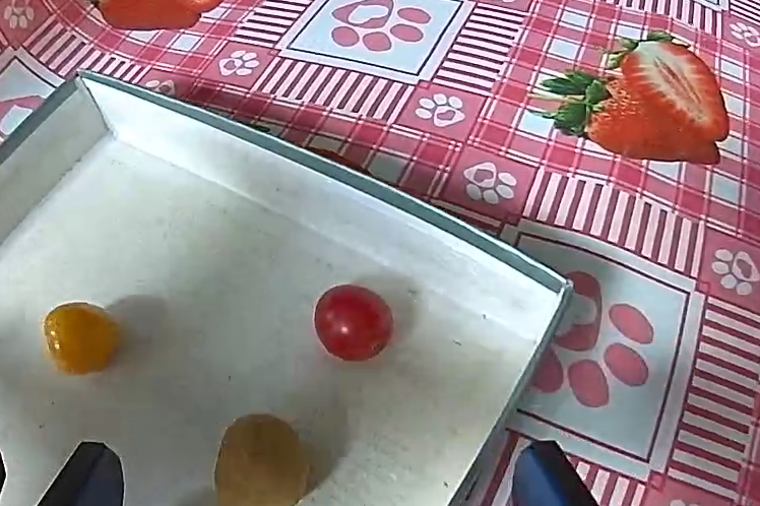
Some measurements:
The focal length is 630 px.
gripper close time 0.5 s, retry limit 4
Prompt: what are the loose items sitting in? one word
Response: Tray

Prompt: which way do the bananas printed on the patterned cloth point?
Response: The fruit printed on the cloth is strawberries, not bananas.

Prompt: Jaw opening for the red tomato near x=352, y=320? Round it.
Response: around 1 inch

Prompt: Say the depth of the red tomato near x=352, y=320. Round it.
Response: around 7 inches

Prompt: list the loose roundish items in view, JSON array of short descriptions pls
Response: ["shiny red tomato", "small yellow-orange round fruit", "brown oval object"]

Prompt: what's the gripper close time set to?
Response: 0.5 s

